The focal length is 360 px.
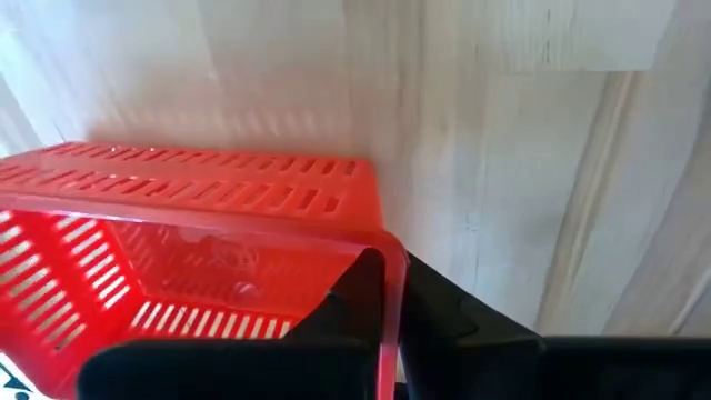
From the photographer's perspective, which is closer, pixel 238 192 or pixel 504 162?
pixel 238 192

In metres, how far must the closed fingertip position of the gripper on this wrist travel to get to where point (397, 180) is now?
0.036

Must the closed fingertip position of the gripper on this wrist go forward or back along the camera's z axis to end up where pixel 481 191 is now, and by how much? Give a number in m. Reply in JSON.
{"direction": "forward", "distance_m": 0.020}

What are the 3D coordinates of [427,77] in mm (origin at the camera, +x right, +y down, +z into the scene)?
(21, -39, 111)

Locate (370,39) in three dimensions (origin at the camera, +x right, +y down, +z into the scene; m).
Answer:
(0.004, -0.049, 0.107)

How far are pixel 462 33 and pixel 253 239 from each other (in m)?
0.115

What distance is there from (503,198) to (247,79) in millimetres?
98

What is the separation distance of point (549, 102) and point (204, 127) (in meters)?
0.117

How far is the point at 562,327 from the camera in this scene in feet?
0.523

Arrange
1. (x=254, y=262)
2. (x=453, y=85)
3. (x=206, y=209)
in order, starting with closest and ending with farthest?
(x=206, y=209) → (x=453, y=85) → (x=254, y=262)

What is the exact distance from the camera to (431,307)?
6.9 centimetres

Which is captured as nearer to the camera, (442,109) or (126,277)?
(442,109)

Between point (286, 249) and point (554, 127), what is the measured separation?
11.4cm

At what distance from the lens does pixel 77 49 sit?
0.122 m

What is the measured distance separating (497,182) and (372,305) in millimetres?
78

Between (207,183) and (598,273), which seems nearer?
(207,183)

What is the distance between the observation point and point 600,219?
0.128 metres

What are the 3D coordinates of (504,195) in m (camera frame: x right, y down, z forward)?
(0.053, -0.003, 0.128)

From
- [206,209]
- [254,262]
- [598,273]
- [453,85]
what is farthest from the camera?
[254,262]

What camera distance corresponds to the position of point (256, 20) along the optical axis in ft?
0.358

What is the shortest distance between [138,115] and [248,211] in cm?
7.9

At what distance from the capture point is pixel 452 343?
2.28 inches

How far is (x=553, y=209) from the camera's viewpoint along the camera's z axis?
0.129 meters

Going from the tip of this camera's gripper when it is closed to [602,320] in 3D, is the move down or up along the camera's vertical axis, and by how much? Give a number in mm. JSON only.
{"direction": "down", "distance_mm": 32}

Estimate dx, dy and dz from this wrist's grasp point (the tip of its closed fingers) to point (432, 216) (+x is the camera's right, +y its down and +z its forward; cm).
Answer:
(1.9, -1.4, 2.8)

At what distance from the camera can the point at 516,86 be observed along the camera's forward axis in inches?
4.26

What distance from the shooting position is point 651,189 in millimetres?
119
